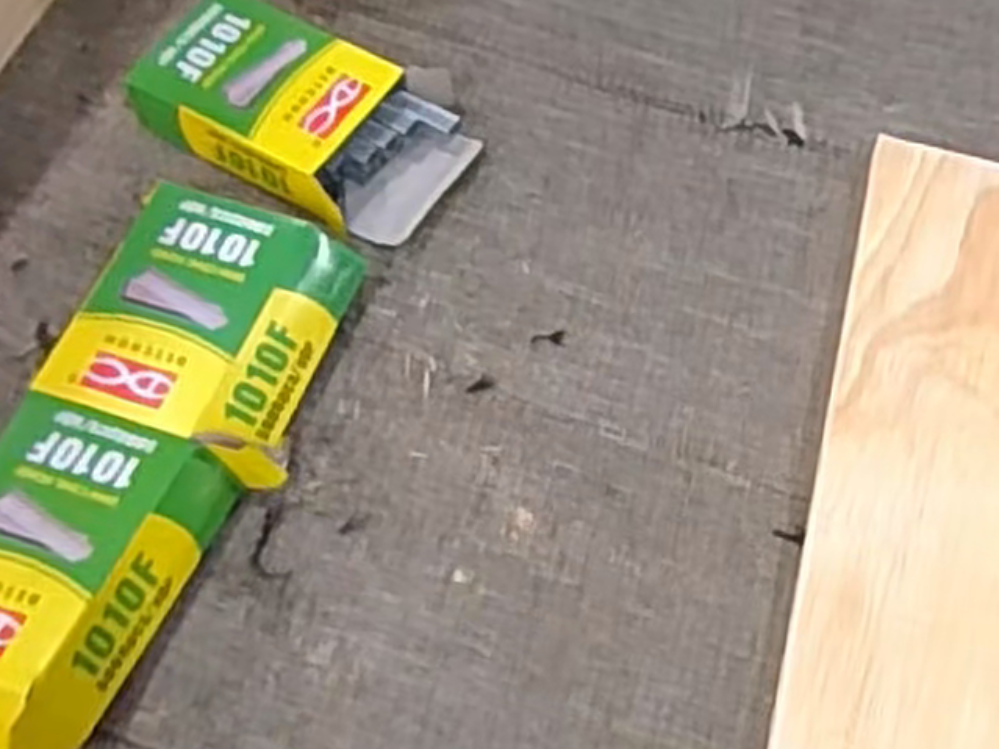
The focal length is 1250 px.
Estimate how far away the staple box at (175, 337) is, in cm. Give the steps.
Endpoints: (41, 363), (286, 476)
Physical size ≈ 11.5 cm
Size in the image = √((286 - 41)² + (476 - 363)²) = 270 px
Depth = focal length × physical size / size in the image = 1250 × 11.5 / 270 = 53.2 cm
